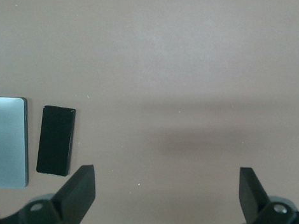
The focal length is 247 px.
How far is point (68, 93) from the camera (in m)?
0.562
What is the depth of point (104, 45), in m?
0.554
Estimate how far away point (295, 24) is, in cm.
54.5
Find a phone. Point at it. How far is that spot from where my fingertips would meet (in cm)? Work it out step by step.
Where the fingertips would meet: at (169, 172), depth ≈ 16.4 cm
Phone: at (56, 140), depth ≈ 55.8 cm
Forward = object depth - fingertip depth = 55.8 - 16.4 = 39.4 cm
Right of the fingertips ≈ -28.6 cm
Down from the fingertips ≈ 7.1 cm
Straight-line distance = √(forward² + right² + down²) = √(39.4² + (-28.6)² + 7.1²) = 49.2 cm
